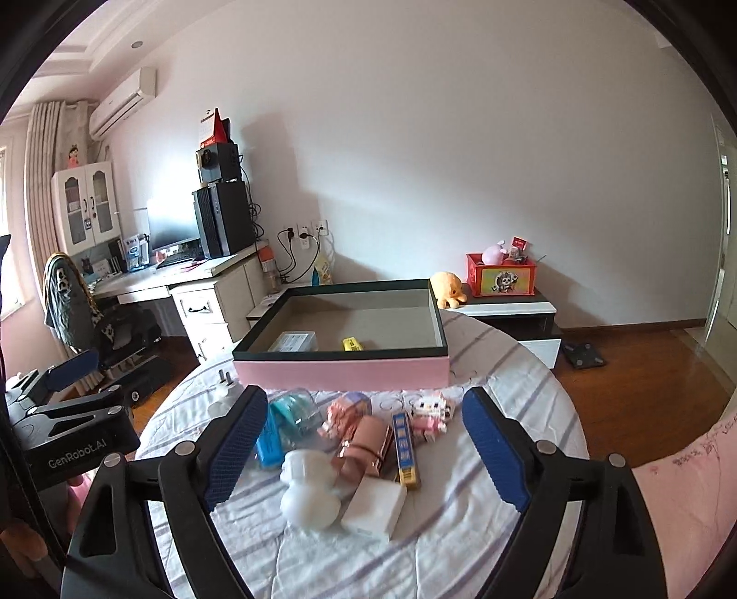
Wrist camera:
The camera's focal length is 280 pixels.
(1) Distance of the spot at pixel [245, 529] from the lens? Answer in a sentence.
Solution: I'd estimate 17.5 cm.
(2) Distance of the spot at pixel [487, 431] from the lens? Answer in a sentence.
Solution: I'd estimate 9.0 cm.
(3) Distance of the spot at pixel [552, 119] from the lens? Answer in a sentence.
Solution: I'd estimate 96.9 cm.
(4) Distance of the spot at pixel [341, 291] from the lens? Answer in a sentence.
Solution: I'd estimate 53.2 cm.
